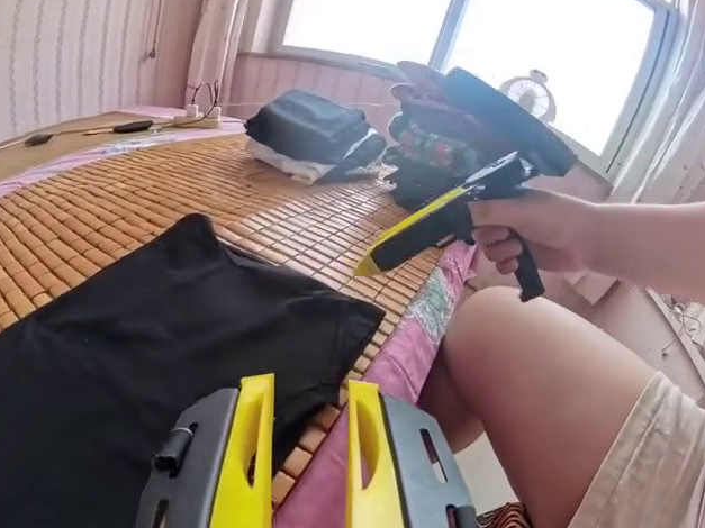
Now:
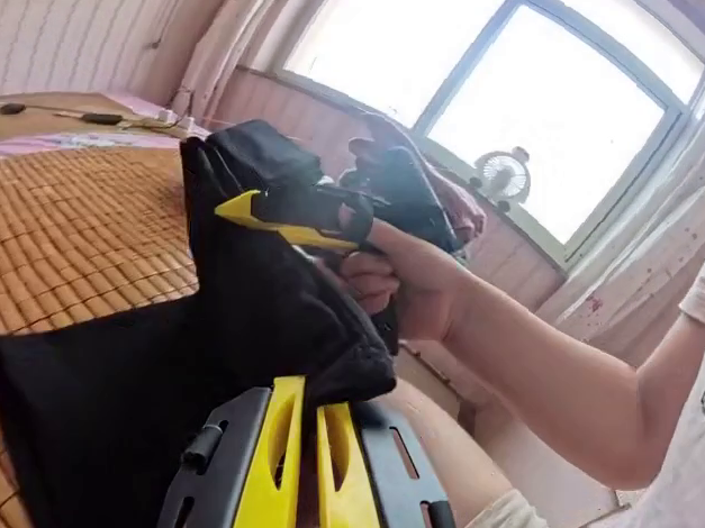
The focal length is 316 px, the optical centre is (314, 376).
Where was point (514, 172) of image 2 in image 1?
[536, 94]
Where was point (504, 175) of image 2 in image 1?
[528, 98]
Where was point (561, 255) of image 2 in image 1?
[601, 167]
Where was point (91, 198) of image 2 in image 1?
[166, 183]
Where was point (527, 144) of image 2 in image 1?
[542, 65]
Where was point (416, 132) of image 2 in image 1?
[432, 73]
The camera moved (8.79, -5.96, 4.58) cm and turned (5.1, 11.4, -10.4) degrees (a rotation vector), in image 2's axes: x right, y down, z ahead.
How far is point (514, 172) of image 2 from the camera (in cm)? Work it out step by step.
In image 1: (536, 94)
Lens distortion: too large to triangulate
Depth ~ 105.1 cm
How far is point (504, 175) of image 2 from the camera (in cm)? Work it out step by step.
In image 1: (528, 98)
Lens distortion: too large to triangulate
Depth ~ 107.9 cm
